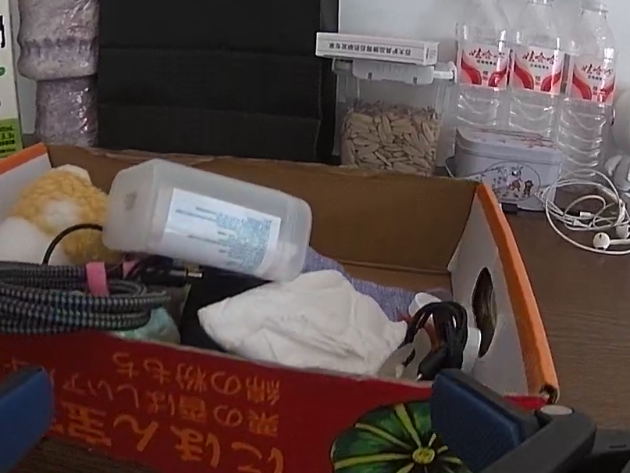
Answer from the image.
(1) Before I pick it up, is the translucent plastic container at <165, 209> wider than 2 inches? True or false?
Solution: false
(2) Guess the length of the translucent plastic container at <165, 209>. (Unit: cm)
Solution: around 9.9 centimetres
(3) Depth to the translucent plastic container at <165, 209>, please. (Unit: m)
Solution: around 0.242 metres
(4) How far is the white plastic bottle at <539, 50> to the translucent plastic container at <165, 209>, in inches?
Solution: around 19.4 inches
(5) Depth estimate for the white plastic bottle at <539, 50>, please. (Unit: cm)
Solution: around 53.9 centimetres
